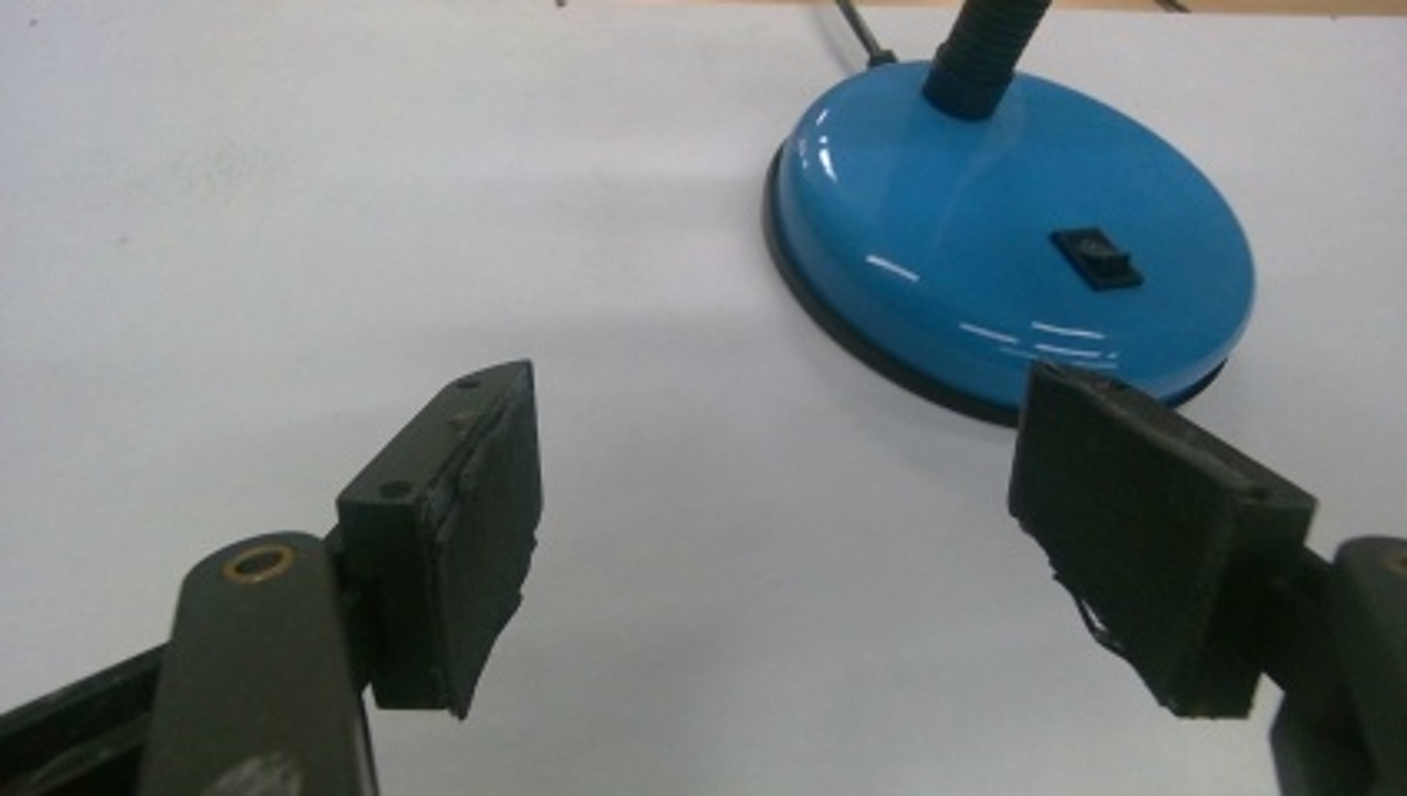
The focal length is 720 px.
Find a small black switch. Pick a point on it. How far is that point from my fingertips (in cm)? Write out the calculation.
Where the fingertips would meet: at (768, 411), depth ≈ 11.2 cm
Small black switch: at (1096, 260), depth ≈ 18.1 cm
Forward = object depth − fingertip depth = 18.1 − 11.2 = 6.9 cm
Right of the fingertips ≈ 8.9 cm
Down from the fingertips ≈ -3.7 cm
Distance = √(forward² + right² + down²) = √(6.9² + 8.9² + (-3.7)²) = 11.9 cm
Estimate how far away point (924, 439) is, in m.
0.174
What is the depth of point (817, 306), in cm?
19.1
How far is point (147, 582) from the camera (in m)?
0.130
